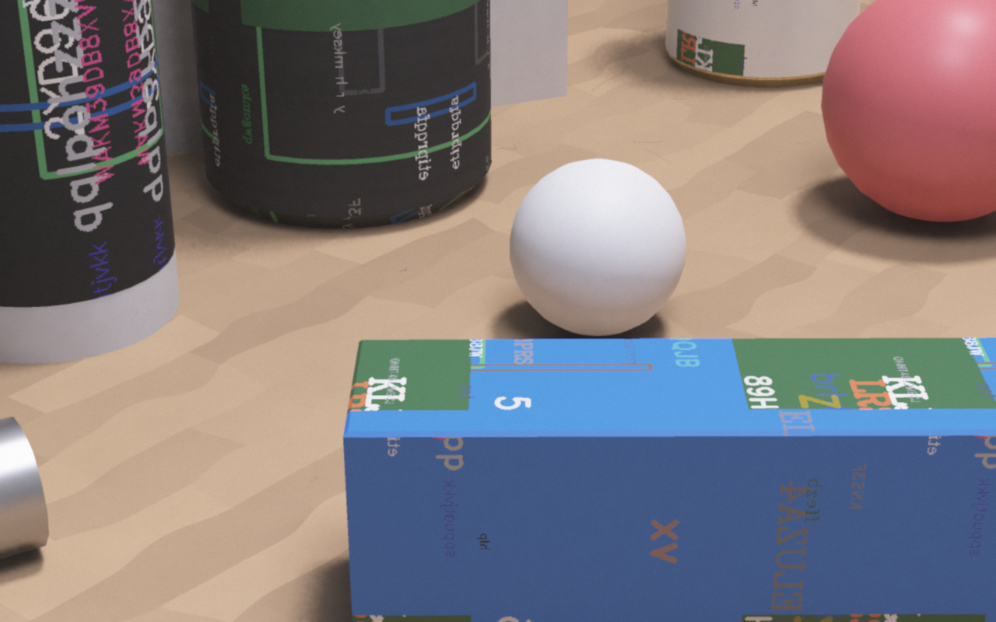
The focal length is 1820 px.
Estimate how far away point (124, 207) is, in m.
0.429
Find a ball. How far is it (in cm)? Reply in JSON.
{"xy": [597, 247], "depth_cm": 41.9}
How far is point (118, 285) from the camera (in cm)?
43.4
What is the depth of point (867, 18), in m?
0.487
